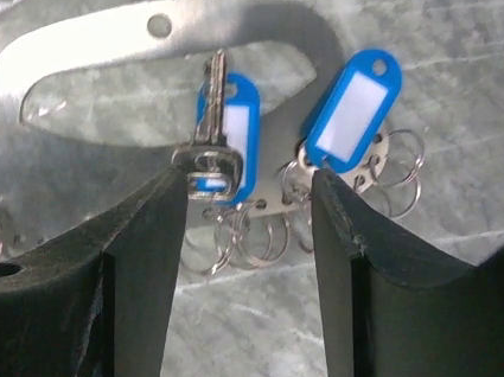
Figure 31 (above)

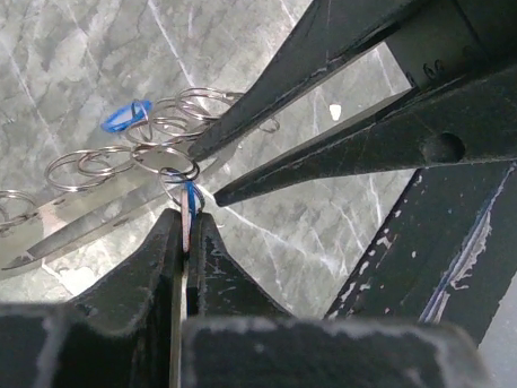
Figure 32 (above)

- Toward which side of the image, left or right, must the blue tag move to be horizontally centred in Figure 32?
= right
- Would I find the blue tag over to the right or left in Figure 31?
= right
